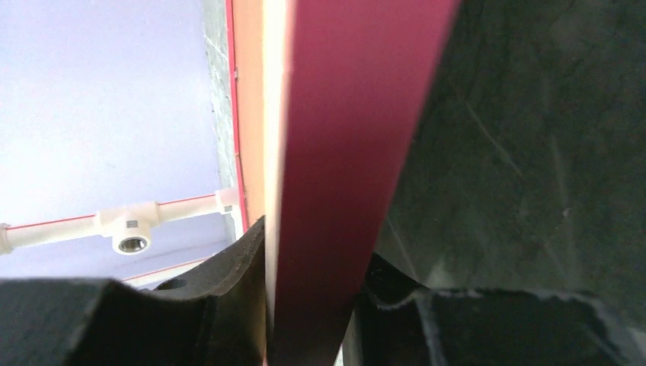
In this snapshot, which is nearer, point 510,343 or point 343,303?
point 510,343

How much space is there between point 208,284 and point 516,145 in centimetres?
9.6

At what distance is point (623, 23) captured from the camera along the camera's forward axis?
0.237 feet

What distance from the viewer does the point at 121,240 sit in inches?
14.45

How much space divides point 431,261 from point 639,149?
0.289 feet

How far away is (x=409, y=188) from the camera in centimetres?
15.1

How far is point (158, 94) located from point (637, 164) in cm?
68.2

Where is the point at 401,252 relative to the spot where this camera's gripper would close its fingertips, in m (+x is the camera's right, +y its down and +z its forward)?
(0.046, 0.017, 0.017)

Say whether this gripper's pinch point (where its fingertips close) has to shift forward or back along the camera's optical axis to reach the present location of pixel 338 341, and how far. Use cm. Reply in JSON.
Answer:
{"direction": "back", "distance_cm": 5.0}

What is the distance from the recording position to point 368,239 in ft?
0.23

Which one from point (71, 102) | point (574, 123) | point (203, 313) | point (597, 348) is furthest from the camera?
point (71, 102)

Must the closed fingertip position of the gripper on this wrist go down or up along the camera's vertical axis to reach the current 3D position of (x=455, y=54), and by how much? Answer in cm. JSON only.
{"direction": "up", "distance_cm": 6.3}

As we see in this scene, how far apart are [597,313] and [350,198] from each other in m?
0.04

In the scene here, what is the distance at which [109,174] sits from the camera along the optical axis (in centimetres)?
68.4

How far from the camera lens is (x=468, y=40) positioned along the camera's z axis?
0.11 meters

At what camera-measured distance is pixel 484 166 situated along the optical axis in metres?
0.11

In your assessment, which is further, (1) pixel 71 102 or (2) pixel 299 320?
(1) pixel 71 102

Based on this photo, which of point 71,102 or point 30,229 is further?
point 71,102

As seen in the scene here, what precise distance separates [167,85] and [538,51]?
0.65m

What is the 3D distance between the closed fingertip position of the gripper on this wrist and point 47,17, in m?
0.57

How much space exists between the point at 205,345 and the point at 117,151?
2.349 feet

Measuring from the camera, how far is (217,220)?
89.7 centimetres

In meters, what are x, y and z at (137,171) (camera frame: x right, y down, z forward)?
(-0.397, -0.030, 0.703)

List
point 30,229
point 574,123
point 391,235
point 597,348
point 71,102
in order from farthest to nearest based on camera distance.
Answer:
point 71,102
point 30,229
point 391,235
point 574,123
point 597,348

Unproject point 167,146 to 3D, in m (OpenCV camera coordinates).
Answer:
(-0.328, -0.082, 0.696)

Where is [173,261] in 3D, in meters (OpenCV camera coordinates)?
(-0.401, 0.206, 0.881)

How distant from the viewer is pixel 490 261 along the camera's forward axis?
0.12 m
